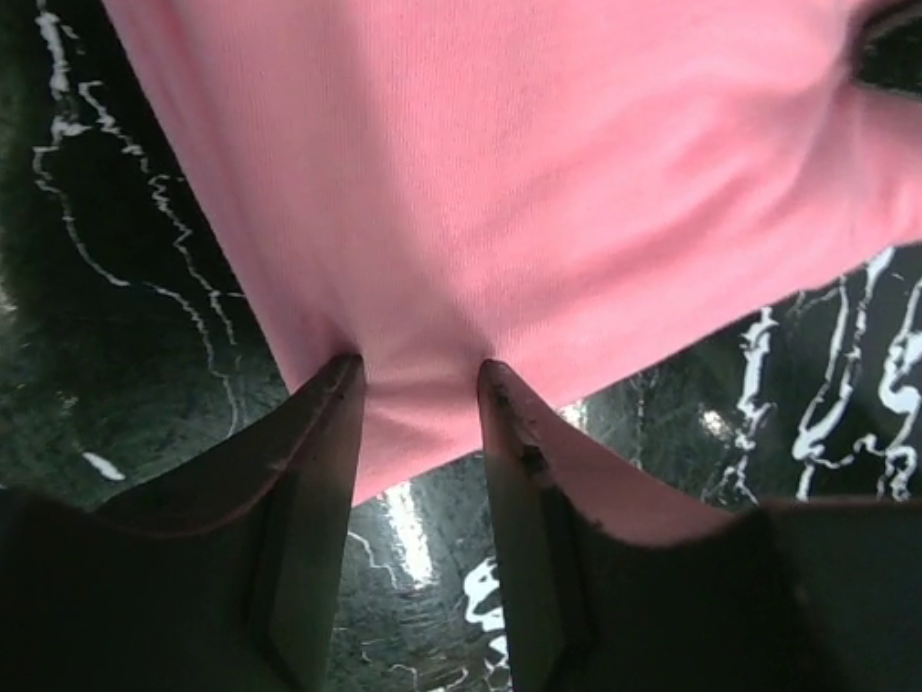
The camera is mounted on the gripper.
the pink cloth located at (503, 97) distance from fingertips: 2.3 inches
